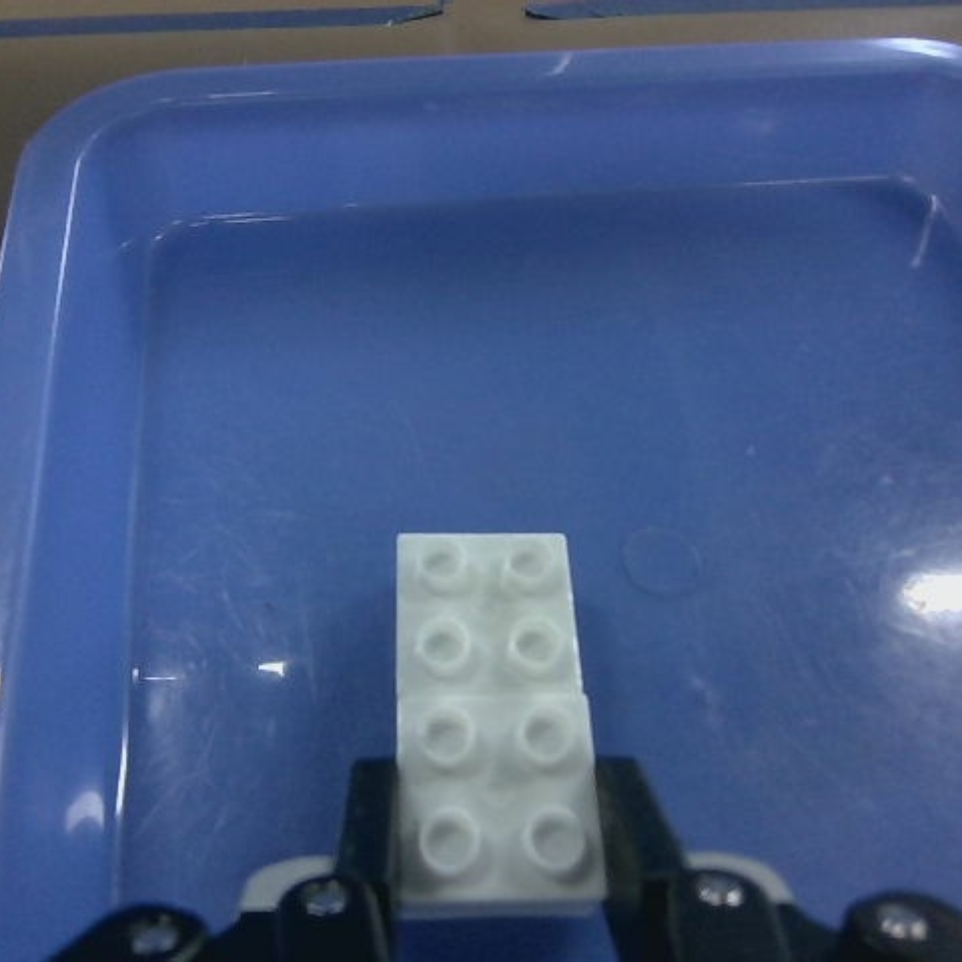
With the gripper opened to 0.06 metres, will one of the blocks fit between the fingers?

yes

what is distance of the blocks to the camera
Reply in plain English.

The depth is 0.155 metres.

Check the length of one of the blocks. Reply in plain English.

0.065 metres or so.

